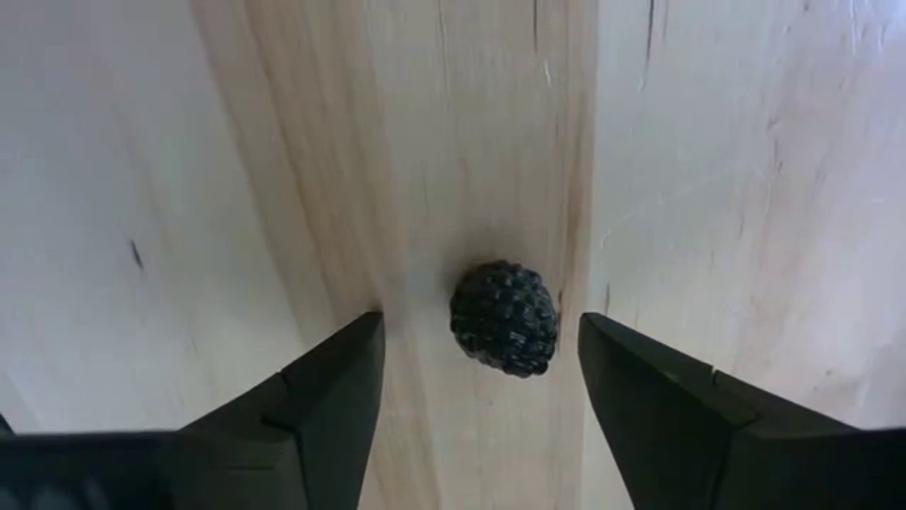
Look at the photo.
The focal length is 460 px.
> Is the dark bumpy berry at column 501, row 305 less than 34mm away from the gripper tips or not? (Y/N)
Y
